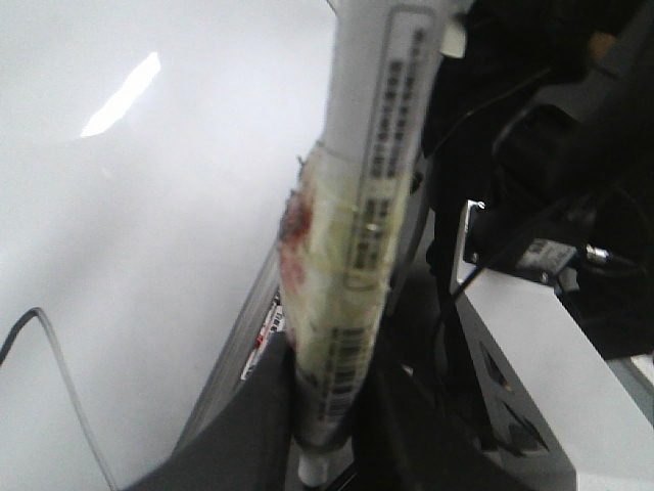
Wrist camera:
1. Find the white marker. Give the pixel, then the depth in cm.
column 358, row 235, 6.9 cm
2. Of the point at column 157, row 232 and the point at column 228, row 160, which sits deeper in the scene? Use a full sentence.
When the point at column 157, row 232 and the point at column 228, row 160 are compared by camera distance, the farther is the point at column 228, row 160.
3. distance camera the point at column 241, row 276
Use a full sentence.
From the lens, the point at column 241, row 276 is about 34.3 cm away.
